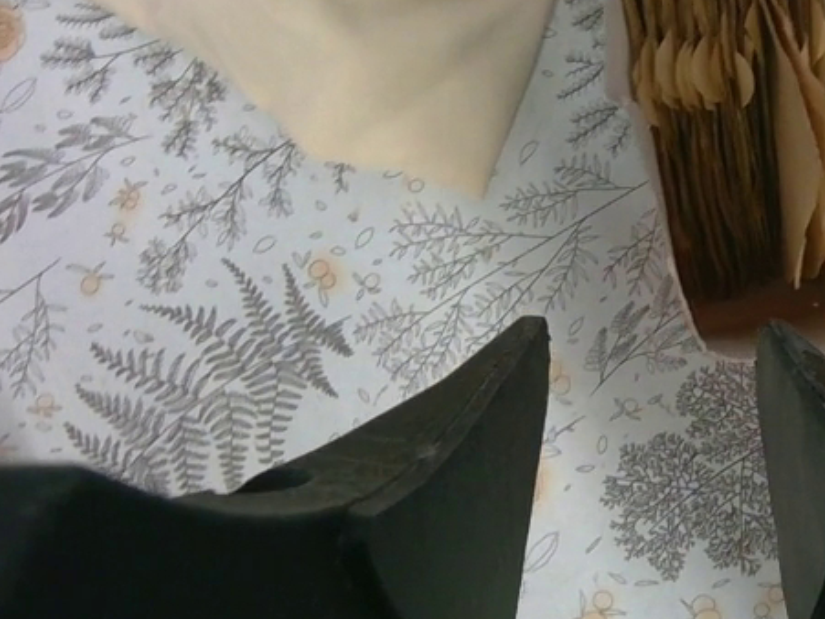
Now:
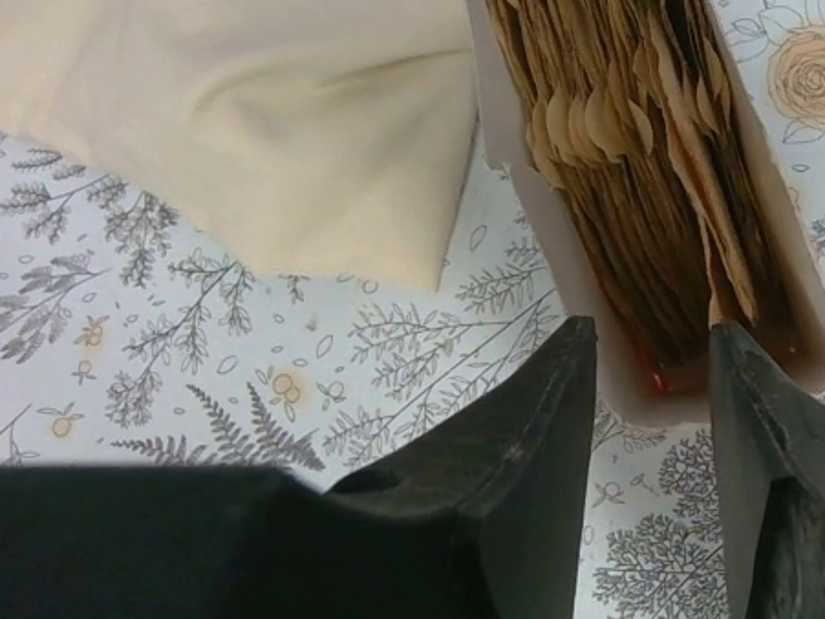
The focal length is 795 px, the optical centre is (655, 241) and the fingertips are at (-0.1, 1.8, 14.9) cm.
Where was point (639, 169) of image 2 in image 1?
[729, 118]
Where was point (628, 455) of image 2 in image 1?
[649, 375]
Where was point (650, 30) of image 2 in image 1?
out of view
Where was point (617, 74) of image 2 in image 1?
[728, 26]
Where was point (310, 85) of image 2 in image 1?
out of view
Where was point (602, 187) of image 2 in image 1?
[692, 131]
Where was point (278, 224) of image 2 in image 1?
[342, 114]
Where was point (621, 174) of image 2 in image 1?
[711, 121]
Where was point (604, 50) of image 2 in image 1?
[718, 1]
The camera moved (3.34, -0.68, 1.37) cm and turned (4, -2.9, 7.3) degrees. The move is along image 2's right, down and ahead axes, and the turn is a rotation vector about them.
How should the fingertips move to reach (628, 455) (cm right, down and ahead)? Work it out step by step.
Same point in image 1: (649, 375)
Lens distortion: small
Corrected for the turn = (649, 375) rotated by (-4, 2.9, -7.3) degrees = (710, 430)
Shift in x = 710 − 628 = 82 px
Pixels from centre = 710 − 655 = 55 px
Depth = (focal length × move right − pixels from centre × move ahead) ÷ shift = (795 × 3.34 − 55 × 1.37) ÷ 82 = (2655.3 − 75.35) ÷ 82 = 2579.95 ÷ 82 = 31.5 cm
Right of the camera = (x − centre x) × depth ÷ focal length = (628 − 655) × 31.5 ÷ 795 = -1.1 cm
Down from the camera = (y − centre y) × depth ÷ focal length = (455 − 241) × 31.5 ÷ 795 = 8.5 cm
Offset = (right, down, depth) − fingertips = (-1.1, 8.5, 31.5) − (-0.1, 1.8, 14.9) = (-1.0, 6.7, 16.6) cm
Between the fingers? no
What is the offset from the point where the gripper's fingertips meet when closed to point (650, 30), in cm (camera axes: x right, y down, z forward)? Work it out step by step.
Same point in image 1: out of view, so can't triangulate
Estimated depth ≈ 18.1 cm
Right of the camera = (x − centre x) × depth ÷ focal length = (650 − 655) × 18.1 ÷ 795 = -0.1 cm
Down from the camera = (y − centre y) × depth ÷ focal length = (30 − 241) × 18.1 ÷ 795 = -4.8 cm
Offset = (right, down, depth) − fingertips = (-0.1, -4.8, 18.1) − (-0.1, 1.8, 14.9) = (0.0, -6.6, 3.2) cm
Between the fingers? no
